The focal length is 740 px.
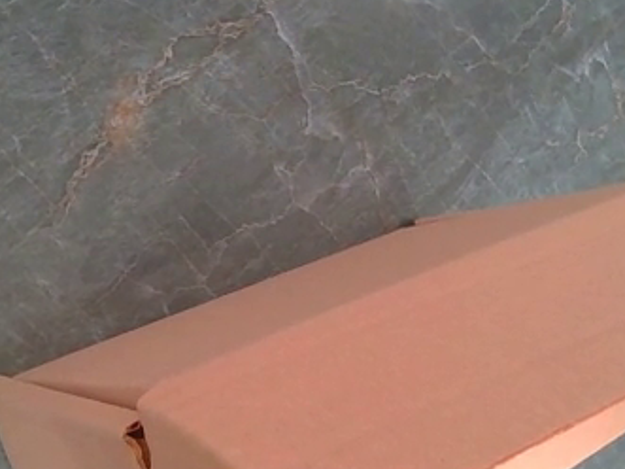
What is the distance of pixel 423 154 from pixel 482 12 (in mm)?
63

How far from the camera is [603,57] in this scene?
33.0 cm

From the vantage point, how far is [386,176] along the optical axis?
0.847 ft

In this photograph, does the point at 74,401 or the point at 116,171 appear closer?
the point at 74,401

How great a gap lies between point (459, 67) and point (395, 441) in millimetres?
214

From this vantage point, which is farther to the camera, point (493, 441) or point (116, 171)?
point (116, 171)

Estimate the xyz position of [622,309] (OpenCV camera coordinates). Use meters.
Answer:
(0.048, 0.012, 0.123)

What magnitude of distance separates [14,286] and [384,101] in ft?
0.455

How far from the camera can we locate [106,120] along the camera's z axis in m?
0.203

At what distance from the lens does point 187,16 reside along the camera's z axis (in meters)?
0.221

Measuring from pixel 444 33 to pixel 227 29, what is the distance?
89 mm

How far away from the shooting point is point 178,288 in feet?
0.693

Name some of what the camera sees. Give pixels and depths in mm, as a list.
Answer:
- paper box (442, 339): 111 mm

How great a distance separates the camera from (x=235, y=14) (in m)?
0.230

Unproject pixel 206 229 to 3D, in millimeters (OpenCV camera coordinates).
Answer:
(-31, -1, 218)

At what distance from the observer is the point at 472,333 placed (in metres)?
0.113

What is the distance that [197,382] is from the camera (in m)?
0.098

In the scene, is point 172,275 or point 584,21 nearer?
point 172,275
